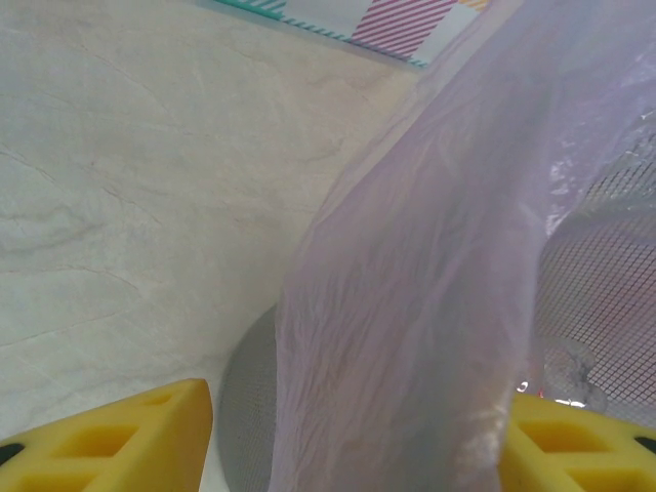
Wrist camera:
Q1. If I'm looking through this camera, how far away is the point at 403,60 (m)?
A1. 0.507 m.

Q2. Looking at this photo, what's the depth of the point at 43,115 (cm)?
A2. 30.8 cm.

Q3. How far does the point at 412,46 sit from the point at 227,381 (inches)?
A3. 17.4 in.

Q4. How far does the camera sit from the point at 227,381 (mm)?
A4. 309 mm.

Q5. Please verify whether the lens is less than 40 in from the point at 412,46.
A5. Yes.

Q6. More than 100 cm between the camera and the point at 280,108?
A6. No.

